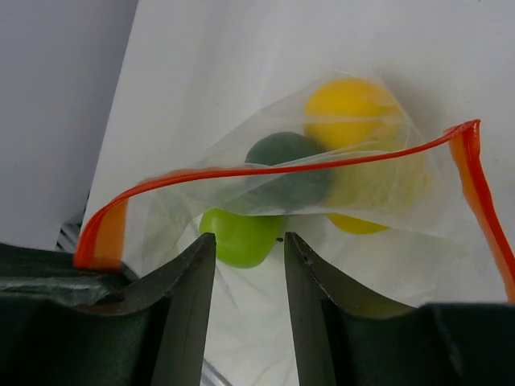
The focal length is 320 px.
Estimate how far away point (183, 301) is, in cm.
8.0
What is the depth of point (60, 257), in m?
0.096
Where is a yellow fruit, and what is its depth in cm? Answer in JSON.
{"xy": [346, 100], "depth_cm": 24.4}
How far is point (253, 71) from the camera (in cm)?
37.4
